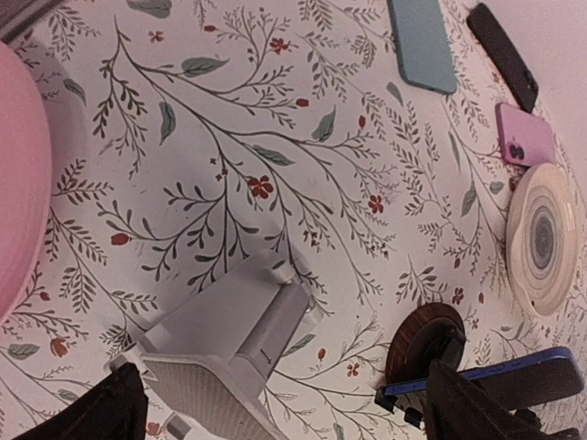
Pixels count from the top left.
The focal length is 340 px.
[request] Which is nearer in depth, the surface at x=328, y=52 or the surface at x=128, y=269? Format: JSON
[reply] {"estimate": "surface at x=128, y=269"}
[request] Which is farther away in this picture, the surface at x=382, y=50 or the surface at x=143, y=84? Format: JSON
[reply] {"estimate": "surface at x=382, y=50"}
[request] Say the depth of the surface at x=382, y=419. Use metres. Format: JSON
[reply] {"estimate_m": 0.253}
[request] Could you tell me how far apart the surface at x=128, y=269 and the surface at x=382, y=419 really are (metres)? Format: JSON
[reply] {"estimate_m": 0.236}
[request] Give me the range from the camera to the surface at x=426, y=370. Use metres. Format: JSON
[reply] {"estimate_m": 0.251}
